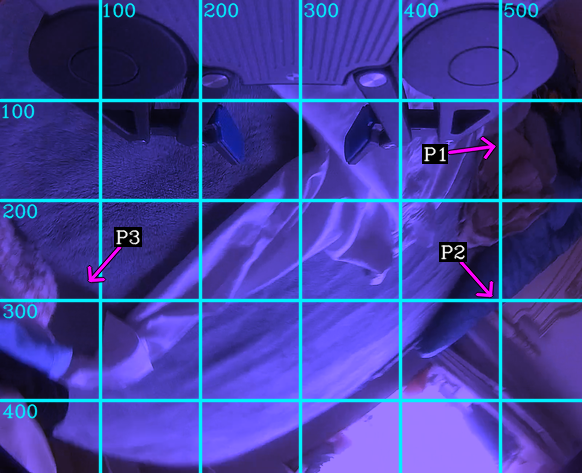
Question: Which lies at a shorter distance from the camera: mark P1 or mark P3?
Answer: Mark P3, by the look of it.

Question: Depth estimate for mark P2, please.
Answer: I'd say 94.5 cm.

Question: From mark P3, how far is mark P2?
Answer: That's roughly 133.2 cm.

